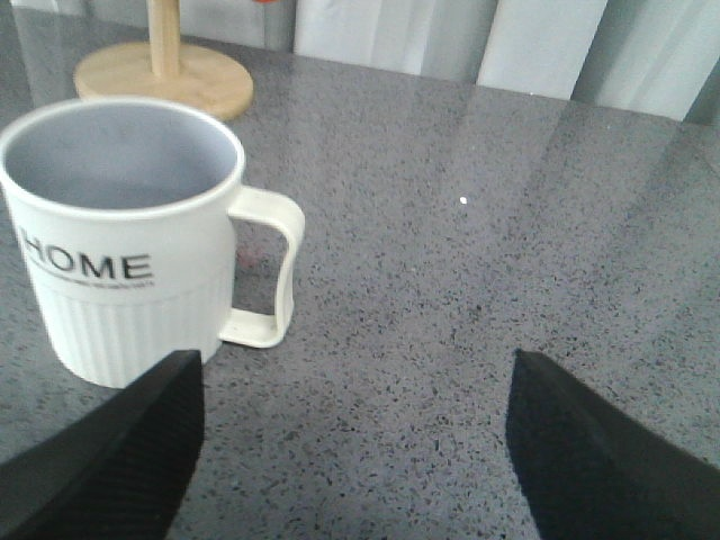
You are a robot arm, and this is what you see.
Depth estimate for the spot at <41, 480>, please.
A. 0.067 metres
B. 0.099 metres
A
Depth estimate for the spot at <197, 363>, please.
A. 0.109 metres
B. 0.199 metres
A
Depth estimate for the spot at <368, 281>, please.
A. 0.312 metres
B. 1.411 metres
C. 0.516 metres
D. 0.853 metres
A
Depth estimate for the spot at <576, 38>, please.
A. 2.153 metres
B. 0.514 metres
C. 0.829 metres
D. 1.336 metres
B
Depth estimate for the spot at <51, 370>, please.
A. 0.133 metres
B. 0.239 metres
B
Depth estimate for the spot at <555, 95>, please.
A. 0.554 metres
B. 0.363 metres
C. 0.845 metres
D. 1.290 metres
A
